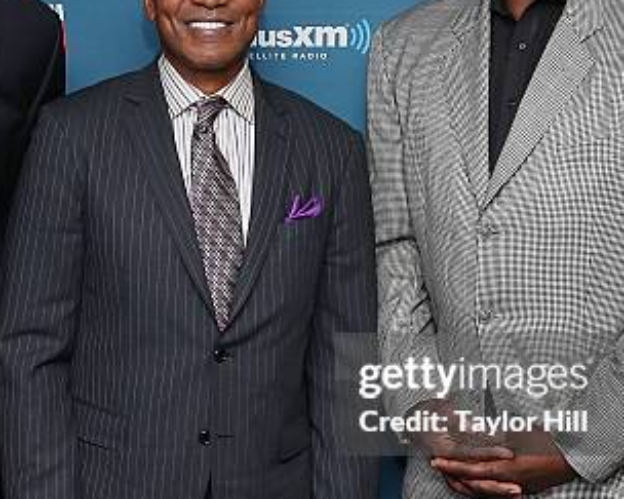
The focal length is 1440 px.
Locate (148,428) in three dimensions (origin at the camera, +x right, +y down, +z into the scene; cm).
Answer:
(-25, 27, 221)

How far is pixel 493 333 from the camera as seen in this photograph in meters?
2.31

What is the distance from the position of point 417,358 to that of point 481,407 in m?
0.14

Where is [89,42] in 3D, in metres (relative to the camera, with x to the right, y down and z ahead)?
(-0.45, -0.42, 2.87)

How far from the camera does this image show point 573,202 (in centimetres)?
227

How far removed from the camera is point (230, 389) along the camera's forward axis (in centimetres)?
222

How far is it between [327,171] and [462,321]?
0.33 meters

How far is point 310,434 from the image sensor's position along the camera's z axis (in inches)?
93.3

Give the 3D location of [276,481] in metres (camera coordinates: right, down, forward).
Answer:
(-0.06, 0.36, 2.27)

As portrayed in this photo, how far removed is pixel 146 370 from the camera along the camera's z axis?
2.21 metres

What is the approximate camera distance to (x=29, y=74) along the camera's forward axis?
7.95 ft

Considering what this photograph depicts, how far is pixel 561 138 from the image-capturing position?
7.47 ft

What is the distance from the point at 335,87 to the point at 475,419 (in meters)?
0.85

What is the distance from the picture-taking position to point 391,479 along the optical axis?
9.55ft

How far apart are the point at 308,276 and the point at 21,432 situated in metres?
0.51

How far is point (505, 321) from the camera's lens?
90.5 inches

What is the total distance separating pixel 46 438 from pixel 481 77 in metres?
0.91

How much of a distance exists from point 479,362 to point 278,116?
0.51m
